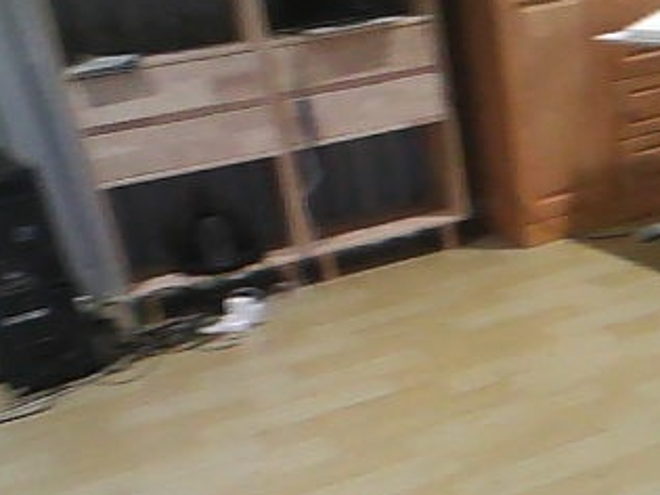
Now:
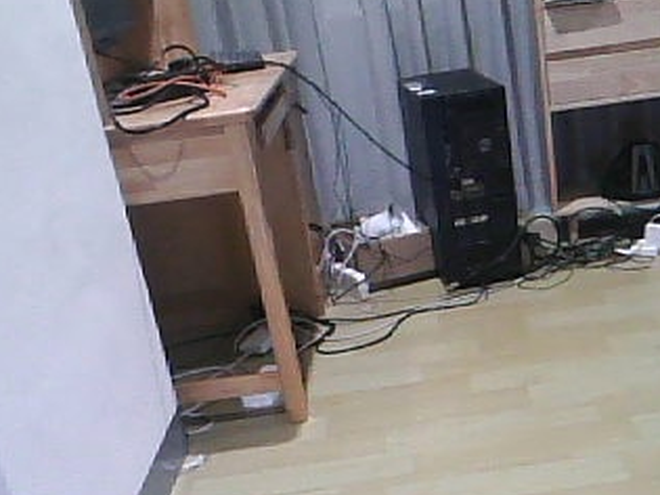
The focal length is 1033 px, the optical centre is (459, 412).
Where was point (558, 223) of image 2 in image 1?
[135, 306]
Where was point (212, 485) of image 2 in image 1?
out of view
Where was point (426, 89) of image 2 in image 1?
out of view
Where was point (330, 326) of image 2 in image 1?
out of view
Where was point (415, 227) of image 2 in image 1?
out of view
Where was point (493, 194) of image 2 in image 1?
[47, 285]
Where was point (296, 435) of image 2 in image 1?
out of view
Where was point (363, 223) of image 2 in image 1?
out of view
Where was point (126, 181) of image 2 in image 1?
out of view
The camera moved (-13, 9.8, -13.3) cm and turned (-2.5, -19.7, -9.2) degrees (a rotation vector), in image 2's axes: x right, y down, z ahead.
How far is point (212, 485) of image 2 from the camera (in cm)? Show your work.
In image 1: out of view, so can't triangulate
Estimated depth ≈ 222.7 cm
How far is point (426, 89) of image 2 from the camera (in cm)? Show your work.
In image 1: out of view, so can't triangulate
Estimated depth ≈ 313.8 cm
